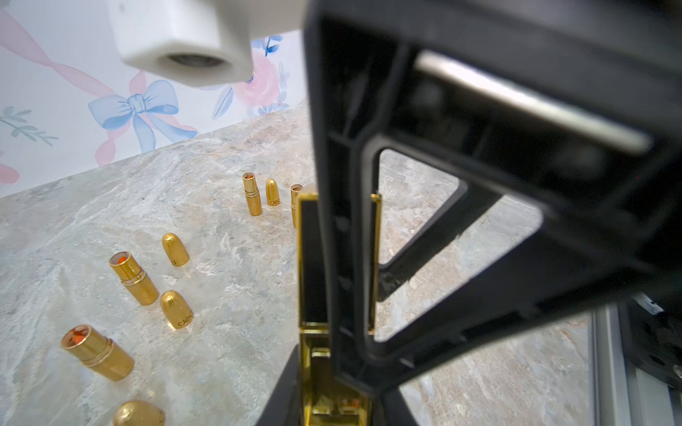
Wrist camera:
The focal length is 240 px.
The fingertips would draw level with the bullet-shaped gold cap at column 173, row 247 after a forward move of 16.6 cm.
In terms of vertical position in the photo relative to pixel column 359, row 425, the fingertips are further up.
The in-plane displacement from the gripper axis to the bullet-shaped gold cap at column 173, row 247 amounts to 18.6 cm left and 6.6 cm down.
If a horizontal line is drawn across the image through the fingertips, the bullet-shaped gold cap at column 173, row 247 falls above it.
